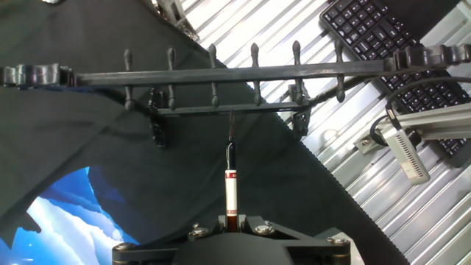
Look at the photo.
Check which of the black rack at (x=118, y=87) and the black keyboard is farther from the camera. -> the black keyboard
